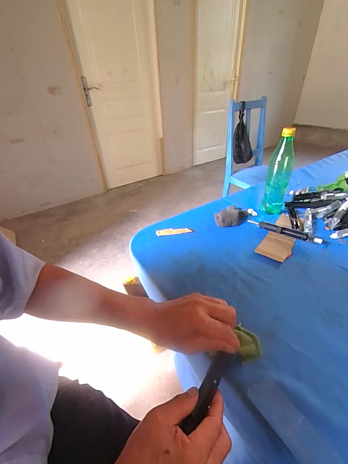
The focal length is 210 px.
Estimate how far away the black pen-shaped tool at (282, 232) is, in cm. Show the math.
Edge pixels: (247, 220), (327, 243)
Actual size parallel to the image plane: about 22.4 cm
Size in the image = sqrt((327 - 247)^2 + (243 - 220)^2) = 83 px
Depth = focal length * actual size / size in the image = 210 * 22.4 / 83 = 56.7 cm
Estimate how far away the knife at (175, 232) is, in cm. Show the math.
Edge pixels: (155, 233), (192, 229)
Actual size parallel to the image plane: about 10.6 cm
Size in the image = sqrt((192 - 155)^2 + (233 - 229)^2) = 37 px
Depth = focal length * actual size / size in the image = 210 * 10.6 / 37 = 60.2 cm
